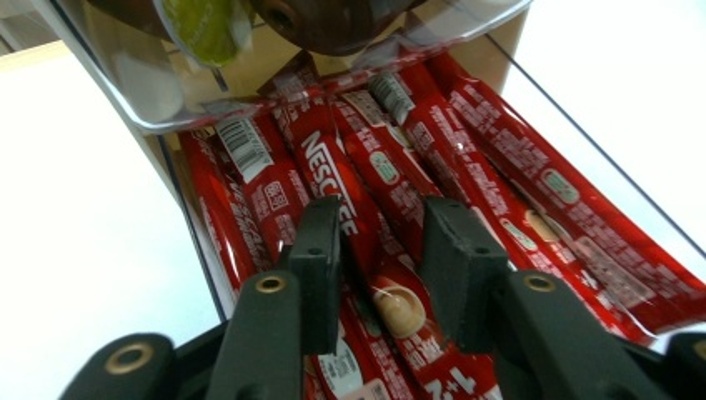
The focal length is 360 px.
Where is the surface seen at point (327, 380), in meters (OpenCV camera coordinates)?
(-0.007, 0.046, 0.091)

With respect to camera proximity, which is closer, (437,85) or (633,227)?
(633,227)

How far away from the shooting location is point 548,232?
0.122 m

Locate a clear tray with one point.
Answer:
(573, 137)

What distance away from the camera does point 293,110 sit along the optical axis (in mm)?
127

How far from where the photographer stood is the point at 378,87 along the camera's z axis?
143mm

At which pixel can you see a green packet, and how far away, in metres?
(207, 27), 0.082 metres

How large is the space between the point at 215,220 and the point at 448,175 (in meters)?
0.075

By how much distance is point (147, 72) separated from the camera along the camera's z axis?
3.32 inches

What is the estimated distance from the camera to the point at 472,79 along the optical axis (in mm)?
140

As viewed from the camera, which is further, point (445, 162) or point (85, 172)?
point (85, 172)

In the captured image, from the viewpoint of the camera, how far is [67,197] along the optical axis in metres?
0.215

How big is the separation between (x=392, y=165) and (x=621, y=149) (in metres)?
0.169

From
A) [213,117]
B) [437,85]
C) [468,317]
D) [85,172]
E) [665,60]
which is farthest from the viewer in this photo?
[665,60]

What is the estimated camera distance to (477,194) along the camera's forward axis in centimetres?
11.5

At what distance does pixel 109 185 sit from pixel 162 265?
2.99 inches

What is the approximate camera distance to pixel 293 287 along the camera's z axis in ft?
0.217

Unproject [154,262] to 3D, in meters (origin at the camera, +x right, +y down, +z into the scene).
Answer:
(-0.101, 0.032, 0.183)

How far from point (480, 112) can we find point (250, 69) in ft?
0.276
